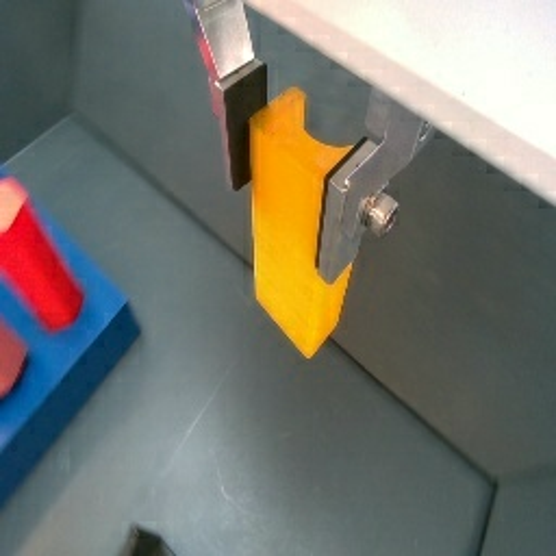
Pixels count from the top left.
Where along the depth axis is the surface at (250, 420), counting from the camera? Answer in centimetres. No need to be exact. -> 33 cm.
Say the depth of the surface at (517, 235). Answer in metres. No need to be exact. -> 0.28 m.
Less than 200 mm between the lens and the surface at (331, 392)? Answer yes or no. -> No.
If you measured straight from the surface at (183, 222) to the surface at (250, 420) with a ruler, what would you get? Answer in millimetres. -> 205 mm.
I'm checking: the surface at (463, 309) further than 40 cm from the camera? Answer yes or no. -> No.
